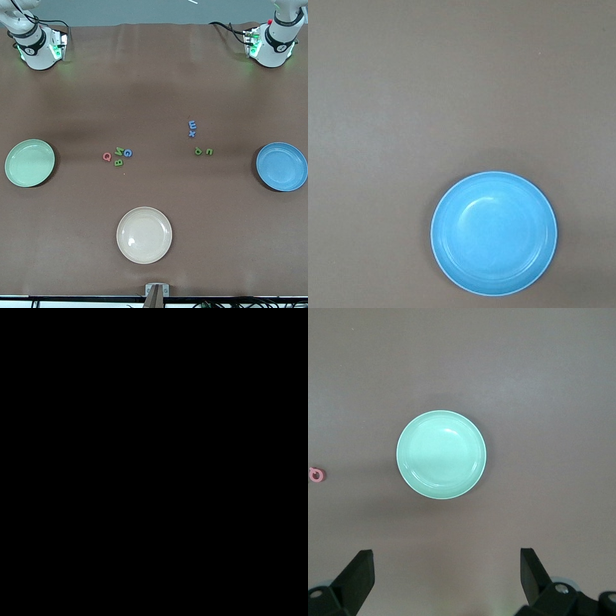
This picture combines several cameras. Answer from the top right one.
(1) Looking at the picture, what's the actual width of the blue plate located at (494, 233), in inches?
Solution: approx. 7.9 inches
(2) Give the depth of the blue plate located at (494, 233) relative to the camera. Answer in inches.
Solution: approx. 24.8 inches
